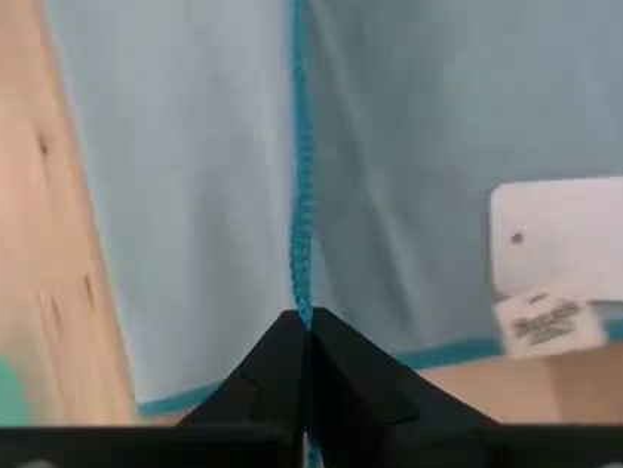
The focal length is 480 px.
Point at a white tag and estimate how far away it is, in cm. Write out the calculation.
Pixel: (552, 324)
Edges: (544, 290), (556, 355)
Span in pixels = sqrt((556 - 544)^2 + (355 - 290)^2) = 66 px
Real span ≈ 2.0 cm
Depth = focal length * real span / span in pixels = 480 * 2.0 / 66 = 14.5 cm
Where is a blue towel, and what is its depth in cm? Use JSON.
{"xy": [496, 79], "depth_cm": 14.9}
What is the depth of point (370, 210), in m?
0.17
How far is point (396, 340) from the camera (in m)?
0.17
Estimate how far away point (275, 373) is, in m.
0.07
